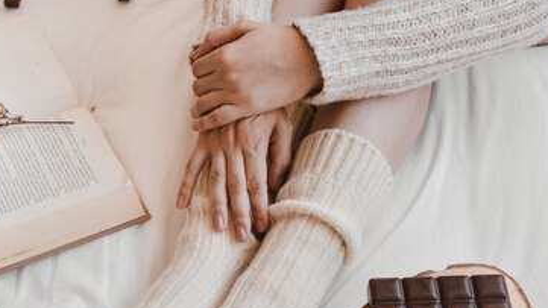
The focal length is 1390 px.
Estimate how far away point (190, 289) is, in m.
1.176
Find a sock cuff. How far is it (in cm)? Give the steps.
Pixel: (334, 182)
Edge pixels: (308, 216), (366, 140)
Size in pixels = √((366 − 308)² + (216 − 140)²) = 96 px
Physical size ≈ 8.2 cm
Depth = focal length × physical size / size in pixels = 1390 × 8.2 / 96 = 118.7 cm
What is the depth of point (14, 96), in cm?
133.0
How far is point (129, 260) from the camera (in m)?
1.230
